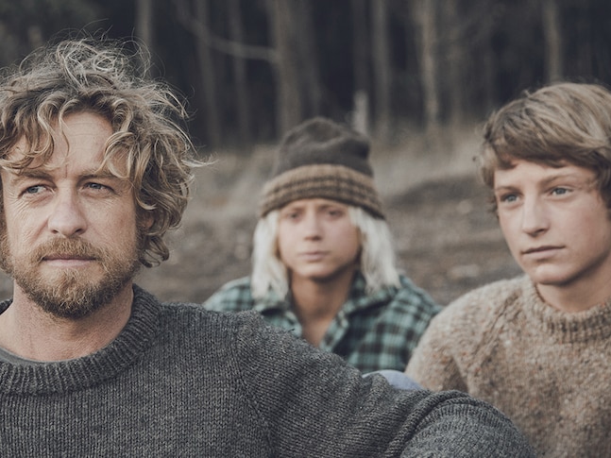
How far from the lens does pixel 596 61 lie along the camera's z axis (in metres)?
26.3

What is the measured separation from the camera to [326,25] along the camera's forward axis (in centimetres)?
2764

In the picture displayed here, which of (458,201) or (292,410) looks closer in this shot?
(292,410)

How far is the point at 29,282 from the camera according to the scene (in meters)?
2.13

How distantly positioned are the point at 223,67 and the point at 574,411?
26954 millimetres

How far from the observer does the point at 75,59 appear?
2485mm

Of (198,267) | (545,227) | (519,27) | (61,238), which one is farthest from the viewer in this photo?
(519,27)

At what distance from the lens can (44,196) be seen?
2.16 metres

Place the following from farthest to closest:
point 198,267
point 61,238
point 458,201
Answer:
1. point 458,201
2. point 198,267
3. point 61,238

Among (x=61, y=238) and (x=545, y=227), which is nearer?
(x=61, y=238)

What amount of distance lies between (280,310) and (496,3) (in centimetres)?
2159

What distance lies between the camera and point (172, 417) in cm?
216

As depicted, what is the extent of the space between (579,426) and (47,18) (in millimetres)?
12490

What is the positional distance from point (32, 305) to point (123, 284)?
229 millimetres

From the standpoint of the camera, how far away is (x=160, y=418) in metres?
2.15

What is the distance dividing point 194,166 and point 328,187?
1.44 metres

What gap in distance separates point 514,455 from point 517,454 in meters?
0.02

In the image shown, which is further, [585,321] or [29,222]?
[585,321]

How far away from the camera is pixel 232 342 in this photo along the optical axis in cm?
229

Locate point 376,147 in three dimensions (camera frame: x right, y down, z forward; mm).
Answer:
(1260, -1445, 15506)

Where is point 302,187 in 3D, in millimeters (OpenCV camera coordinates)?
(-13, -188, 3939)

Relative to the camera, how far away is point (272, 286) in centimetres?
407

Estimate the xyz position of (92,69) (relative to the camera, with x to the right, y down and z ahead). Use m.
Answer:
(-0.60, -0.45, 2.44)
